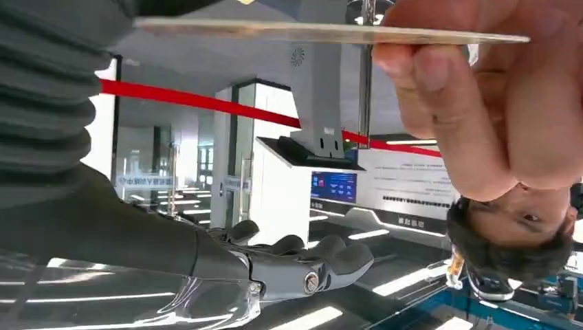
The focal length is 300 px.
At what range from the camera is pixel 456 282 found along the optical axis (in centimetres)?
177.5

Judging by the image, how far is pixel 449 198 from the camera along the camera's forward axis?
7.238m

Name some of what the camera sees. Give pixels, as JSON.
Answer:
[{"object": "card", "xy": [330, 31]}]
